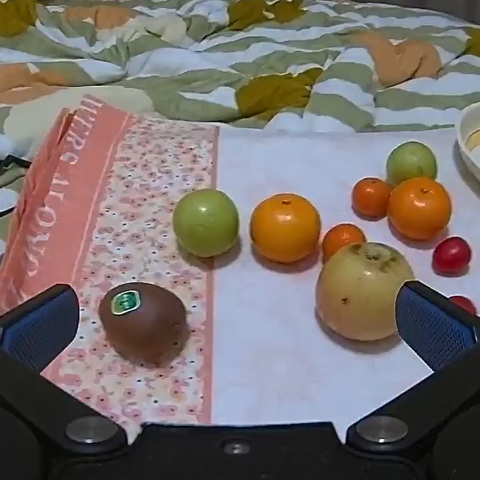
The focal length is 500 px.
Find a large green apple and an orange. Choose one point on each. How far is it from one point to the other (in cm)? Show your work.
Large green apple: pixel (205, 220), depth ≈ 38.7 cm
Orange: pixel (286, 223), depth ≈ 38.3 cm
Gap in the image plane ≈ 6.3 cm
Depth gap = 38.7 - 38.3 = 0.4 cm
Distance = sqrt(gap in the image plane^2 + depth gap^2) = sqrt(6.3^2 + 0.4^2) = 6.3 cm
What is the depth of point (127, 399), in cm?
30.6
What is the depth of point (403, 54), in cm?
108.6
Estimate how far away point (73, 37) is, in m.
1.09
